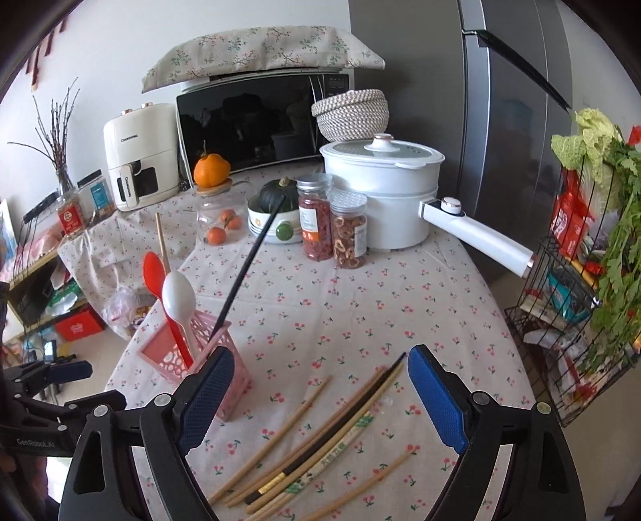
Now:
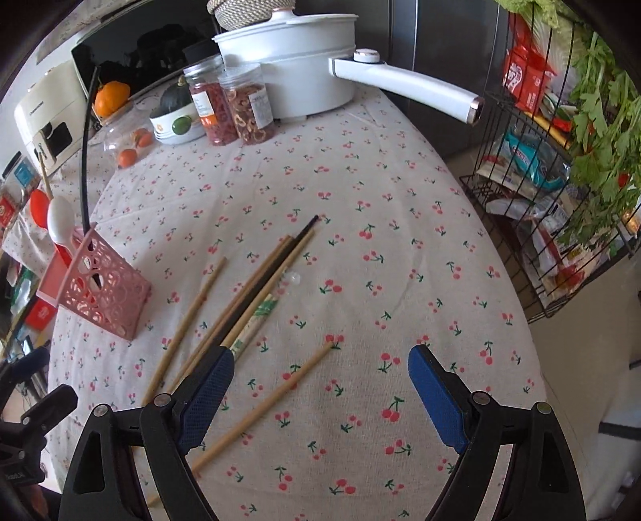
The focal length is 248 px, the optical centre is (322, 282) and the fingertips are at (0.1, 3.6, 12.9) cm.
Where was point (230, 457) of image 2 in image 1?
out of view
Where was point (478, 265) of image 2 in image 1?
[515, 395]
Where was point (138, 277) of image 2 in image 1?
[245, 372]
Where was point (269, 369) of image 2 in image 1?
[362, 465]
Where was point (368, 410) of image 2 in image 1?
[431, 495]
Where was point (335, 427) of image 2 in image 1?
[407, 506]
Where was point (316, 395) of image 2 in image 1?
[396, 485]
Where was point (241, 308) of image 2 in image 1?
[345, 419]
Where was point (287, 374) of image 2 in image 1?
[376, 470]
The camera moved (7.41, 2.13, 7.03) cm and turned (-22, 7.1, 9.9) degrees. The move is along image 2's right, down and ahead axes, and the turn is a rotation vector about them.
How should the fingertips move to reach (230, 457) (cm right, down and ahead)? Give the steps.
Same point in image 1: out of view, so can't triangulate
Estimated depth ≈ 13.9 cm
Right of the camera ≈ -6.8 cm
Down from the camera ≈ 12.9 cm
Offset = (right, down, depth) - fingertips = (-6.8, 12.9, 13.9) - (0.1, 3.6, 12.9) = (-6.9, 9.3, 1.0) cm
Between the fingers? no
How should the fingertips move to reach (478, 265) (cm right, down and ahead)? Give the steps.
Same point in image 1: (515, 395)
Lens distortion: too large to triangulate
Estimated depth ≈ 19.2 cm
Right of the camera ≈ 14.2 cm
Down from the camera ≈ -1.5 cm
Offset = (right, down, depth) - fingertips = (14.2, -1.5, 19.2) - (0.1, 3.6, 12.9) = (14.1, -5.1, 6.3) cm
Between the fingers? no
